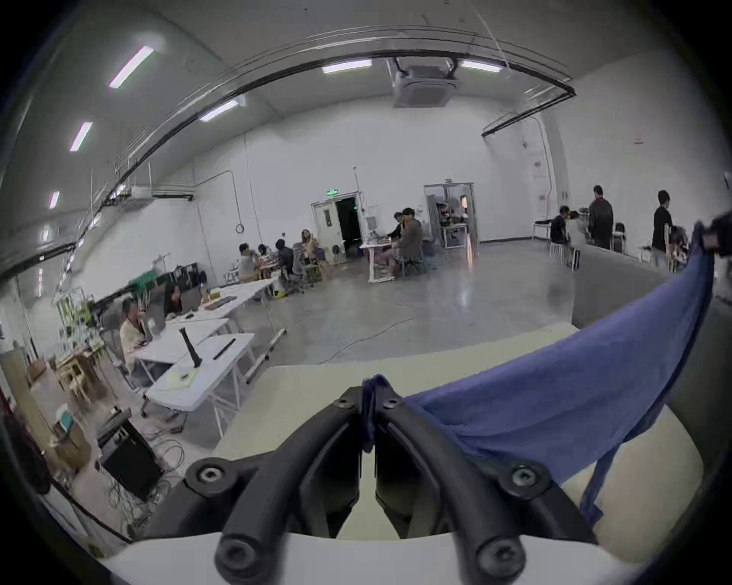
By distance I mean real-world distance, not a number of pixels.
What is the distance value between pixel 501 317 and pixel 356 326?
5.842 feet

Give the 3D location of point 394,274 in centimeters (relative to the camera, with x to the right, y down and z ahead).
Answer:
(54.4, -35.7, 417.5)

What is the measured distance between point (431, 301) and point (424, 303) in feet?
0.36

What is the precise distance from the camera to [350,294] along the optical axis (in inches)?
153.92

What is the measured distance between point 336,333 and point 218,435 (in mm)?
1724

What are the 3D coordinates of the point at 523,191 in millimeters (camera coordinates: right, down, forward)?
(5401, -3512, 5670)

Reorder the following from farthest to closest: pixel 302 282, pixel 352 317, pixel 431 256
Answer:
pixel 431 256
pixel 302 282
pixel 352 317

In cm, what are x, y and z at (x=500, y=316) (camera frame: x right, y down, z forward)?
(161.6, 27.9, 228.7)

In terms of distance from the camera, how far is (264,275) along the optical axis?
4271 millimetres

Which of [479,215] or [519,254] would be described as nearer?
[519,254]

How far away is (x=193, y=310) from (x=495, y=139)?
8.77 meters

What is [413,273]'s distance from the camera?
4.53m

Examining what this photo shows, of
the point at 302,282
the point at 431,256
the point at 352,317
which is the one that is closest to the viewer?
the point at 352,317

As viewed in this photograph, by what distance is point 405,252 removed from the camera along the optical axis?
395.6cm

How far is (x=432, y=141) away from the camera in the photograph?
5.45 metres

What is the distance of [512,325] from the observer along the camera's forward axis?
2.06m

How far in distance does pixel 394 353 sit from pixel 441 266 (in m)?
3.33

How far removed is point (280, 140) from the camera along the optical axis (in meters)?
5.53

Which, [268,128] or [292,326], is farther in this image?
[268,128]

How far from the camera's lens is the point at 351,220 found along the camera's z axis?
21.565 feet

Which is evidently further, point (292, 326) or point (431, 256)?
point (431, 256)

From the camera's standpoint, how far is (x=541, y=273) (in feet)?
10.76

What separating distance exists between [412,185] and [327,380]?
20.943 feet
